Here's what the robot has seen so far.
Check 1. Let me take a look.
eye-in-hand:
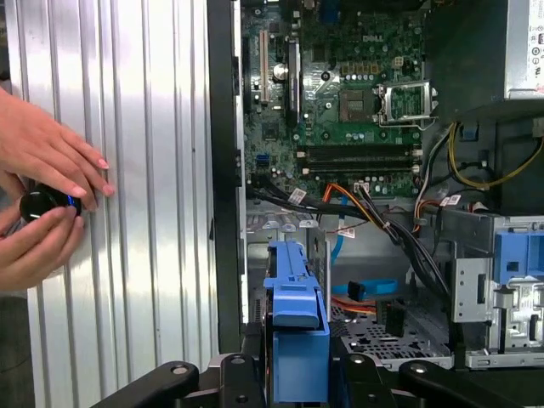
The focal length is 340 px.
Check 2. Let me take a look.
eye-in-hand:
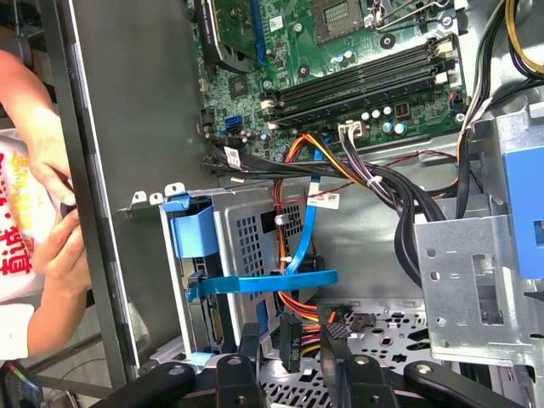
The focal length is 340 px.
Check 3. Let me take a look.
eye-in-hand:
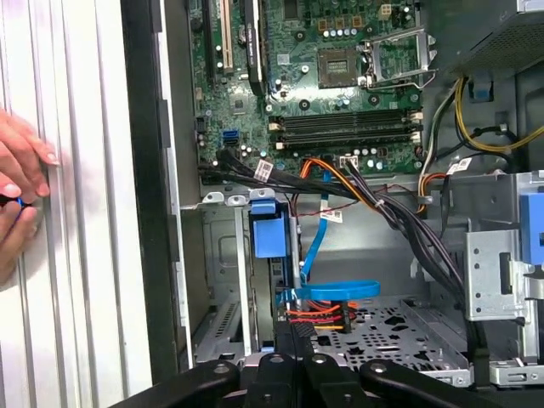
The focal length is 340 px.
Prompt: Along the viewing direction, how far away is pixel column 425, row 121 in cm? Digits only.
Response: 36.9

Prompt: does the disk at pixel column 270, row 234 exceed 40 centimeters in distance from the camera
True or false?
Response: false

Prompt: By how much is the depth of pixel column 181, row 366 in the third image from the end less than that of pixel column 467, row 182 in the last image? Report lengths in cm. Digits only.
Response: 16.8

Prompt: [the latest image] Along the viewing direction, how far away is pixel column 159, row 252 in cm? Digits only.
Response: 22.0

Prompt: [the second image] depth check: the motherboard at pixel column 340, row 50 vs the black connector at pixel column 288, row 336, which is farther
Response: motherboard

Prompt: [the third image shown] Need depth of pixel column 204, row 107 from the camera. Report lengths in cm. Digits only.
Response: 37.1

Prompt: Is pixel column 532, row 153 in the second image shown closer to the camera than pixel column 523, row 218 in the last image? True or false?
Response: true

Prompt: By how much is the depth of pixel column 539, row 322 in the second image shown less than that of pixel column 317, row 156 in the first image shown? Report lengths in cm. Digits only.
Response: 30.4

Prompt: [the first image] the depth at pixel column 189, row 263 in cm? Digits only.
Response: 46.3

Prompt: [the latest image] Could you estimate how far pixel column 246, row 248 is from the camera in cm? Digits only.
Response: 23.8

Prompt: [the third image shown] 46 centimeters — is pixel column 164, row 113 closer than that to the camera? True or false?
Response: true

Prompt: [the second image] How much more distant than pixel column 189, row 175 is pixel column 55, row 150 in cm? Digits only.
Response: 11.6

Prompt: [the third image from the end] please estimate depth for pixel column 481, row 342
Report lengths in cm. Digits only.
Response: 32.3

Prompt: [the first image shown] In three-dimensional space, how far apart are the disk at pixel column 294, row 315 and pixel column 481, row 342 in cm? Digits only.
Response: 29.4

